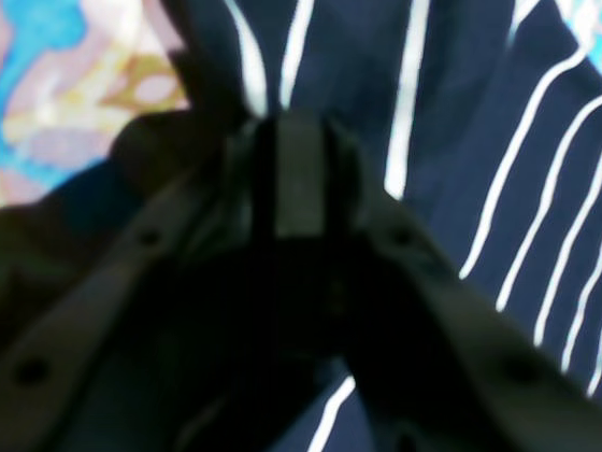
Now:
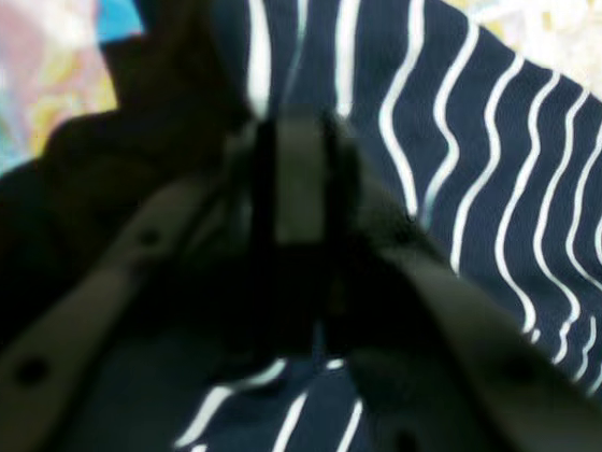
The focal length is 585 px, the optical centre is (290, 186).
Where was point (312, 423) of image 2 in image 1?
out of view
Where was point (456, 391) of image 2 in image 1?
on the gripper
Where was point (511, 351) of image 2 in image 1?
on the gripper
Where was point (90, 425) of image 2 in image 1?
on the gripper
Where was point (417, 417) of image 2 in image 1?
on the gripper
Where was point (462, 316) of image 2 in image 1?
on the gripper
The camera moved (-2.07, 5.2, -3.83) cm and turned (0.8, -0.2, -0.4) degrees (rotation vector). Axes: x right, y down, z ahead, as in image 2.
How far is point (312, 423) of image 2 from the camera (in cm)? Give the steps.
Match in image 1: out of view, so can't triangulate
Estimated depth ≈ 15.7 cm
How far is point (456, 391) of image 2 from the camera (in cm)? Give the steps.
Match in image 1: it moves with the camera, so can't triangulate
Estimated depth ≈ 6.6 cm
